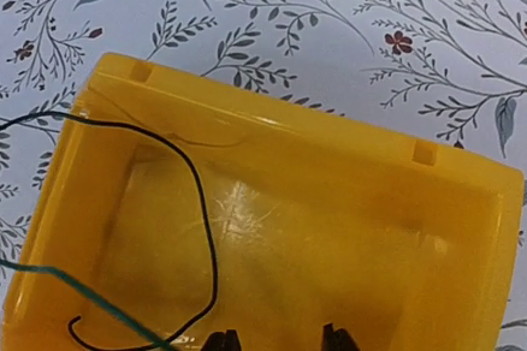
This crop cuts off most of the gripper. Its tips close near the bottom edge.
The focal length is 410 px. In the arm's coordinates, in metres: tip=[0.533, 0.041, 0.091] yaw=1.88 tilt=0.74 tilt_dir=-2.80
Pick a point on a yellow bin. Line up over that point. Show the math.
Yellow bin: at (371, 230)
Spot straight below the gripper: (282, 309)
Error right in the picture ≈ 0.040 m
Error up in the picture ≈ 0.033 m
Picture right, in the arm's axes = (cos(yaw), sin(yaw)) = (cos(1.88), sin(1.88)) = (-0.304, 0.953)
Picture up, in the arm's axes = (-sin(yaw), cos(yaw)) = (-0.953, -0.304)
Move = error right × picture right + error up × picture up = 0.040 × (-0.304, 0.953) + 0.033 × (-0.953, -0.304) = (-0.044, 0.028) m
Target = tip + move = (0.533, 0.041) + (-0.044, 0.028) = (0.489, 0.069) m
Distance to move = √((-0.044)² + 0.028²) = 0.052 m
Lined up before moving (within 0.02 m)? 0.052 ≥ 0.02, so no
